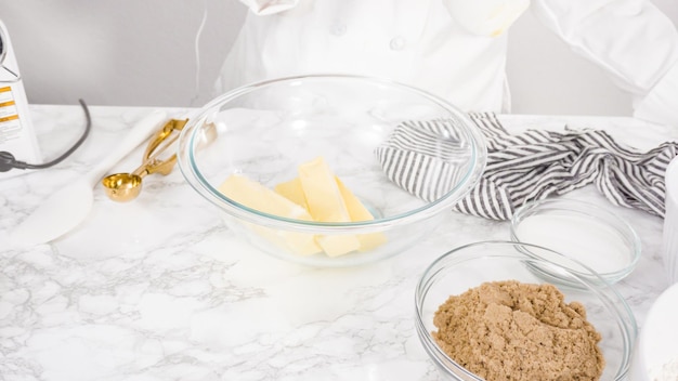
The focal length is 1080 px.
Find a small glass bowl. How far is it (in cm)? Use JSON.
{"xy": [579, 236], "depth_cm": 96.0}
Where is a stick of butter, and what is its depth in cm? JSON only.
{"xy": [272, 207], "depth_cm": 91.1}
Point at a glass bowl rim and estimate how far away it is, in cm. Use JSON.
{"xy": [328, 227], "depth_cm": 85.0}
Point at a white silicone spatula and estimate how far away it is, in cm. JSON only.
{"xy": [79, 192], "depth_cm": 96.9}
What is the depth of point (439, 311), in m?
0.843
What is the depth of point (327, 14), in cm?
119.7
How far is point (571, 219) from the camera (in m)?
0.980
